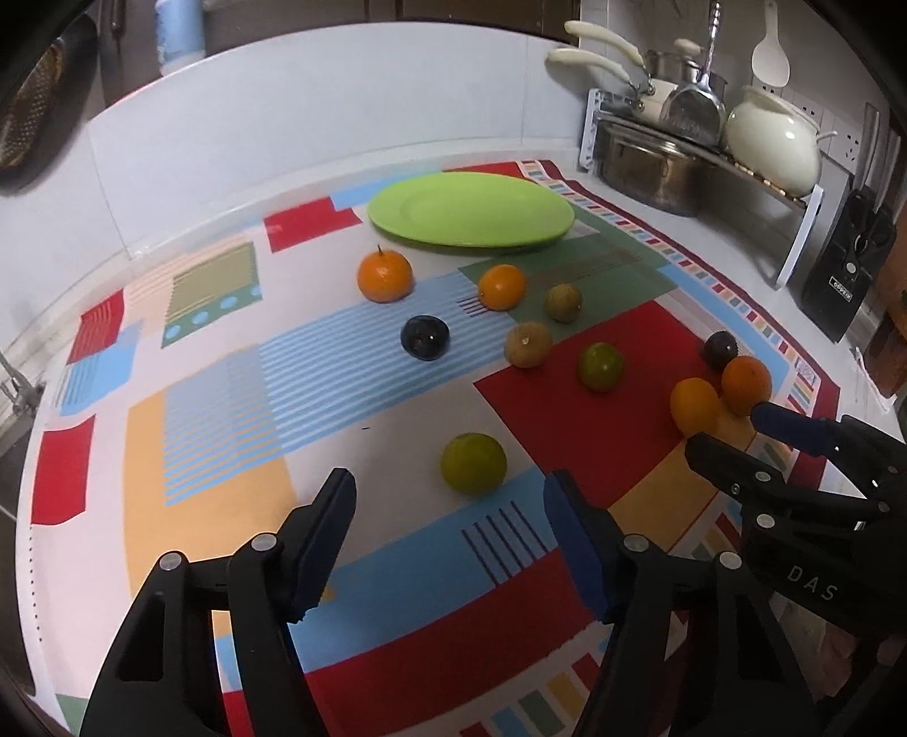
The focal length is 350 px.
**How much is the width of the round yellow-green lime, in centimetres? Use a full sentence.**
A gripper closing on the round yellow-green lime needs an opening of about 2.9 cm.

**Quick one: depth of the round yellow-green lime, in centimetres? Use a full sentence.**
The depth of the round yellow-green lime is 14.2 cm.

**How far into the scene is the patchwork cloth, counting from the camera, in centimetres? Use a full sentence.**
The distance from the camera to the patchwork cloth comes out to 18.5 cm.

